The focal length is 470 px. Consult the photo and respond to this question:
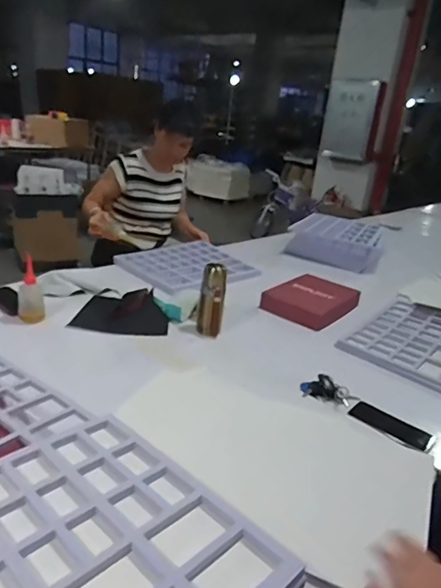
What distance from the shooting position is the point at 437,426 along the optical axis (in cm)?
114.6

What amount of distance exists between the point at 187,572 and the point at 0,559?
18.3cm

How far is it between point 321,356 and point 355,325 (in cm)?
20.8

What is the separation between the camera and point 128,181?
6.608ft

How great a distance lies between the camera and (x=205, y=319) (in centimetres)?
131.4

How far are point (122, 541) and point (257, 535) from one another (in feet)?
0.48

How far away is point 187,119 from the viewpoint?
1841mm

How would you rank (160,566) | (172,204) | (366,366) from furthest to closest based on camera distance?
(172,204) > (366,366) > (160,566)

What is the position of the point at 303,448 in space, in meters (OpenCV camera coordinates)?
(0.177, 0.334, 1.008)

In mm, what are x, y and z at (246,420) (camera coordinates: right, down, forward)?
(59, 290, 1069)

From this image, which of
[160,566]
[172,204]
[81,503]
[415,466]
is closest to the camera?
[160,566]

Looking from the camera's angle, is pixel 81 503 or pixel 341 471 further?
pixel 341 471

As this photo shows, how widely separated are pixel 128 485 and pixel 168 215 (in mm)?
1684

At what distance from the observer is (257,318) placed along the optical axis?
1.47m

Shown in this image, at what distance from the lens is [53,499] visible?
1.800ft

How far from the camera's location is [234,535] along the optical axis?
1.678ft

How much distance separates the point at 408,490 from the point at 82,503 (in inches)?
25.72

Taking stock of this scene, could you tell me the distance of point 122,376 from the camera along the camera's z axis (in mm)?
1280

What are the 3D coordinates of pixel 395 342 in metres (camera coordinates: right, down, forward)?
(0.518, 0.143, 1.397)

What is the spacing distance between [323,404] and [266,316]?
0.48 metres

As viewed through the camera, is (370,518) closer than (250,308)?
Yes

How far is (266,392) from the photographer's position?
107.1cm

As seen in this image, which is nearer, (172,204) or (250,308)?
(250,308)
